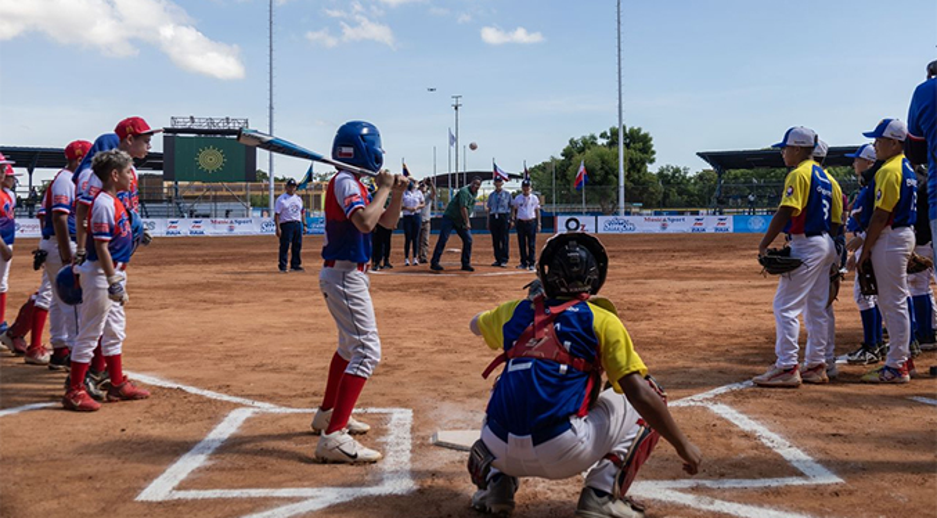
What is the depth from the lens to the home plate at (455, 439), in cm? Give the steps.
Edges: (430, 437), (479, 437)
True size across the view: about 30.3 cm
Size in the image = 479 - 430 = 49 px
Focal length: about 770 px
Distance = focal length * true size / size in the image = 770 * 30.3 / 49 = 476.1 cm
